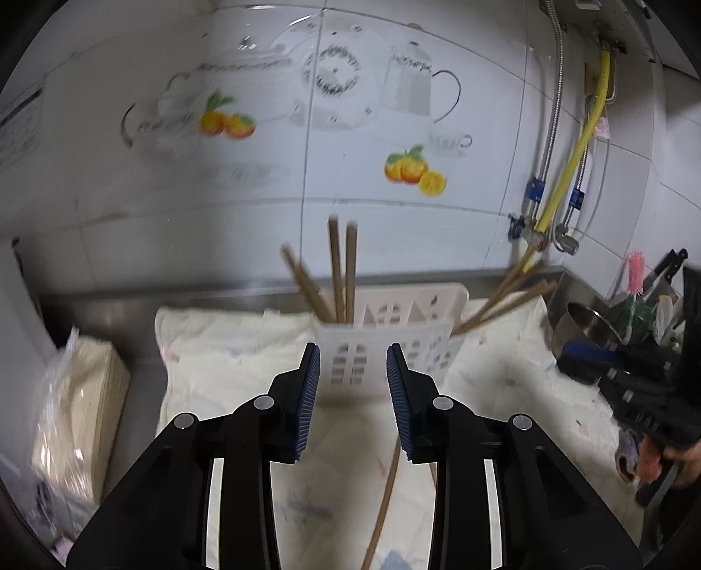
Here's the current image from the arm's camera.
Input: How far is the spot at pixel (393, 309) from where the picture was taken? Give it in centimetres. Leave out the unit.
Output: 33.0
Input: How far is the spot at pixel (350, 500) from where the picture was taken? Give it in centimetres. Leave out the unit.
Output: 21.6
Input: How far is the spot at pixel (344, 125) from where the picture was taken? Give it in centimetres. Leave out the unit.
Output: 27.5
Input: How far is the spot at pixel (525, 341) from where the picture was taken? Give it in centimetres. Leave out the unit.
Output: 46.5
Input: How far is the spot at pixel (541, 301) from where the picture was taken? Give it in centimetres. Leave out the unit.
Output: 52.7
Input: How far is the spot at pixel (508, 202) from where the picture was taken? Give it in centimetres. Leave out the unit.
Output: 40.2
